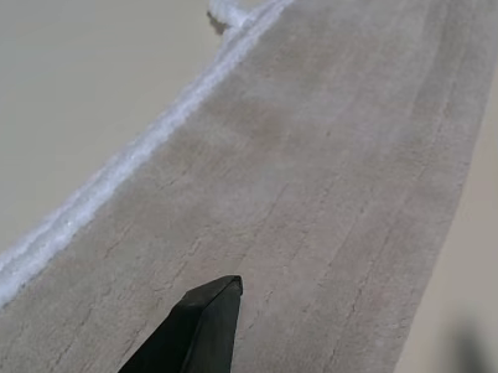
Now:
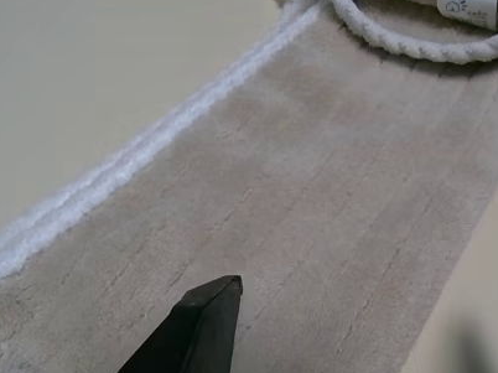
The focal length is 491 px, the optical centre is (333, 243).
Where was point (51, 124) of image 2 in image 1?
out of view
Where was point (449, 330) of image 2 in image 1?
[421, 371]
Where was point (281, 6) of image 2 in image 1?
[220, 33]
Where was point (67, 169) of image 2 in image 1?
[0, 236]
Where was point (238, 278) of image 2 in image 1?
on the gripper
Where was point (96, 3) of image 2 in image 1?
[20, 46]
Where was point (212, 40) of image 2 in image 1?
[149, 76]
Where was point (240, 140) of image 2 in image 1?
[186, 186]
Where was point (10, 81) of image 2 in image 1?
out of view
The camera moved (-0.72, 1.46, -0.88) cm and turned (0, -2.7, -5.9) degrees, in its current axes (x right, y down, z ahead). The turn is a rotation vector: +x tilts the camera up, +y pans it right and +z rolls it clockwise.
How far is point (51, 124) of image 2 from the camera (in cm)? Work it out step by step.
In image 1: out of view, so can't triangulate
Depth ≈ 20.1 cm
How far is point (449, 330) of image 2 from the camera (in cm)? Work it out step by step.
In image 1: (421, 371)
Lens distortion: small
Corrected for the turn = (421, 371) rotated by (0, 2.7, 5.9) degrees = (431, 382)
Parallax in y = 382 − 330 = 52 px
Pixels from centre = 382 − 243 = 139 px
Depth = (focal length × move down − pixels from centre × move ahead) / parallax = (491 × 1.46 − 139 × (-0.88)) / 52 = (716.86 − (-122.32)) / 52 = 839.18 / 52 = 16.1 cm
